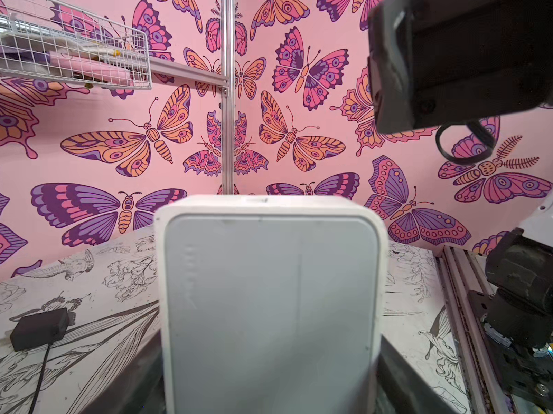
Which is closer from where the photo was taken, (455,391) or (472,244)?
(455,391)

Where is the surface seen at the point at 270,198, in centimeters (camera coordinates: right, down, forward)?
(-0.3, -0.3, 8.1)

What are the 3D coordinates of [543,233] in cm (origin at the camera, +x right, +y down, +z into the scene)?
(34.4, 3.1, 31.7)

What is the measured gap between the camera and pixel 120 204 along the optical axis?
58.0 centimetres

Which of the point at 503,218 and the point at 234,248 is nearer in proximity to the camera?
the point at 234,248

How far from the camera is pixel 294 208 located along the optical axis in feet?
0.228

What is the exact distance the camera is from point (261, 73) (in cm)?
76.8

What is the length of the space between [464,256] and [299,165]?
0.500m

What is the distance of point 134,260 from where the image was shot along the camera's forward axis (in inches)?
19.33

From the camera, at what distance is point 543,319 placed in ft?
1.052

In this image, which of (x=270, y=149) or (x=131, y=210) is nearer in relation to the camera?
(x=131, y=210)

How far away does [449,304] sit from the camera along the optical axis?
0.447 metres

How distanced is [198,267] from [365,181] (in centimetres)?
70.2

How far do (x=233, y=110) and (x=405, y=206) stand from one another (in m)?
0.643

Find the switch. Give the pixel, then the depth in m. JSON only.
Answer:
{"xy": [271, 304], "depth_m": 0.074}

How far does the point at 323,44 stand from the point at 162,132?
51.6 centimetres

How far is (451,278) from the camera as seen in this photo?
52.0cm

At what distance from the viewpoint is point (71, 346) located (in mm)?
302
